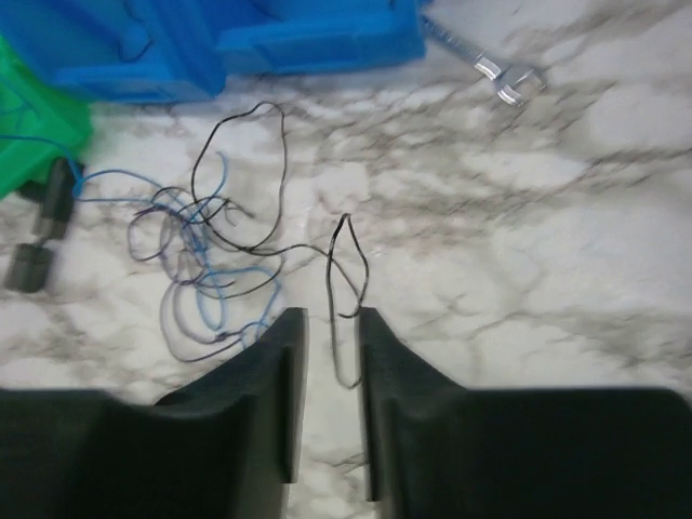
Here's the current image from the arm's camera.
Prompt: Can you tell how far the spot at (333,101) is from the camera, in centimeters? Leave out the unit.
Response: 32.4

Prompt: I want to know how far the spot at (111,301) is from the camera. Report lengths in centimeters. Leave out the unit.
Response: 37.2

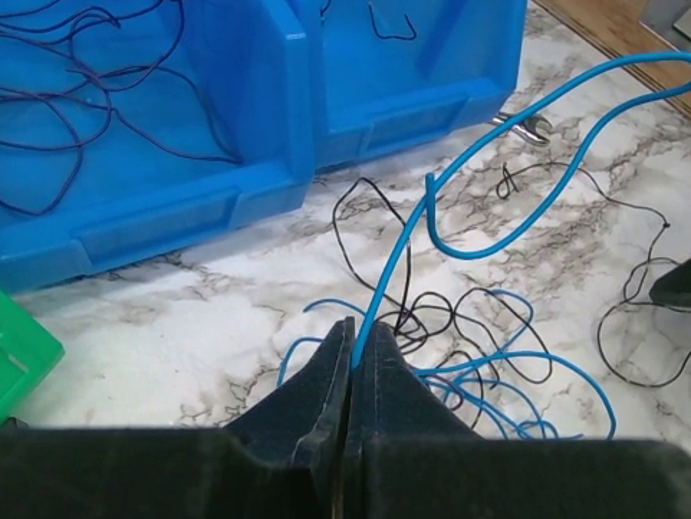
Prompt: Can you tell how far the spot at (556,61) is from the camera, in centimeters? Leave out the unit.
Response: 48.7

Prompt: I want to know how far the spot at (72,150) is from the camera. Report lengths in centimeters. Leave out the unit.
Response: 31.2

